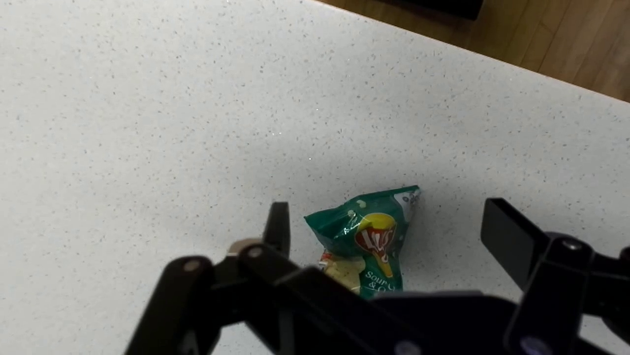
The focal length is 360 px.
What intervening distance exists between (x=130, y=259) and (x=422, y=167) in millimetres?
356

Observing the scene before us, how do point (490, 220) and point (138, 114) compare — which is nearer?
point (490, 220)

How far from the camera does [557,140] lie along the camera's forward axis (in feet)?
1.171

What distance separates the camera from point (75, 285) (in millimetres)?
448

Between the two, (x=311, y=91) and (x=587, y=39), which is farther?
(x=587, y=39)

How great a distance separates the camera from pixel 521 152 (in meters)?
0.363

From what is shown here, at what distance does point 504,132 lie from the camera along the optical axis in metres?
0.359

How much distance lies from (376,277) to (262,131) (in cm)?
18.7

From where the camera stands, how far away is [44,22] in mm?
368

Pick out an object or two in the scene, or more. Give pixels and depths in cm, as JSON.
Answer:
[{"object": "packet", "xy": [367, 231], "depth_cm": 33.1}]

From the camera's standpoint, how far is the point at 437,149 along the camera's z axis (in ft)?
1.209

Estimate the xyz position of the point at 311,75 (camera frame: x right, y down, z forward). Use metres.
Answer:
(-0.007, -0.098, 0.360)

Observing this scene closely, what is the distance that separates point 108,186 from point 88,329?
0.663 ft

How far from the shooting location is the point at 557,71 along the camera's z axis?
3.853ft

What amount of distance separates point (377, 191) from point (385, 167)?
0.028 meters

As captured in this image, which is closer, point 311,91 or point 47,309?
point 311,91

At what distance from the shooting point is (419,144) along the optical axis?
0.369m

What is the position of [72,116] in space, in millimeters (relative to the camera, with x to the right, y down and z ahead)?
(-267, -62, 391)
